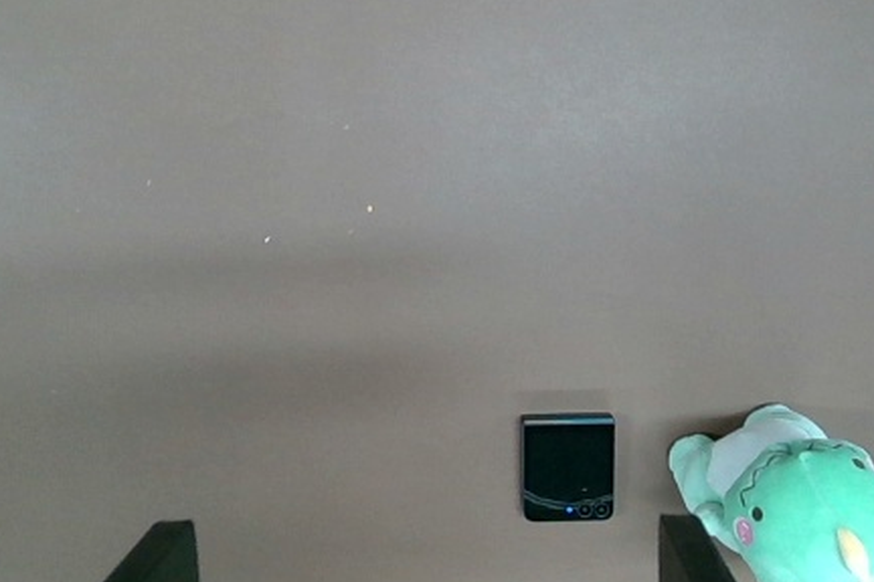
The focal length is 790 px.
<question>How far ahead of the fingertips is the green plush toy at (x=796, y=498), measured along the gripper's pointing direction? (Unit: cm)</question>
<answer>27.1 cm</answer>
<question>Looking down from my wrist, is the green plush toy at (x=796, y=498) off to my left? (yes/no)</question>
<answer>no</answer>
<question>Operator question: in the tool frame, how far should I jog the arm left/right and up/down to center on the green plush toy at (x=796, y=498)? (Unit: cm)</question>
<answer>right 19.5 cm / down 11.7 cm</answer>
